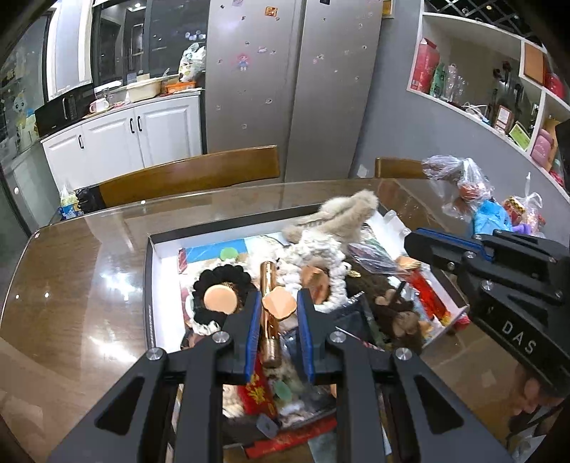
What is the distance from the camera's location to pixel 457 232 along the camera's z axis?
1.143 ft

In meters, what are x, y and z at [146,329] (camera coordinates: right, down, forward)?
(-0.106, 0.073, 0.140)

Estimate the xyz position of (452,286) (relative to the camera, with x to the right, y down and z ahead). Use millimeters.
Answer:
(207, 57, 196)

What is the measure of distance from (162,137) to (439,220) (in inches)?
60.78

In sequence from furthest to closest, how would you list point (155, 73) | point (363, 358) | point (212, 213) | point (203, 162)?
1. point (155, 73)
2. point (203, 162)
3. point (212, 213)
4. point (363, 358)

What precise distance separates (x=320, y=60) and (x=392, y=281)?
1.120 meters

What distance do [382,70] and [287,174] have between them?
2.918 ft

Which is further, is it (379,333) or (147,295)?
(147,295)

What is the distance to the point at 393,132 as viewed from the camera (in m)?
0.987

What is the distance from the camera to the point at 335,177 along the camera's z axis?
1.385 meters

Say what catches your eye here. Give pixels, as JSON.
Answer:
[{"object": "rose-gold metal cylinder", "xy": [267, 285]}, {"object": "glossy brown tabletop", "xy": [71, 285]}]

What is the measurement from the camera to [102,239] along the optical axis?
25.3 cm

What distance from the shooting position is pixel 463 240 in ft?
0.313

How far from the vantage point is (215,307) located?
14.6cm

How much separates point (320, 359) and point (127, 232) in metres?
0.316

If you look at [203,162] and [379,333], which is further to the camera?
[203,162]

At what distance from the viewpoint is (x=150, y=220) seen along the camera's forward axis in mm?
289

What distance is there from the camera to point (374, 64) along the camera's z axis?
2.961 feet
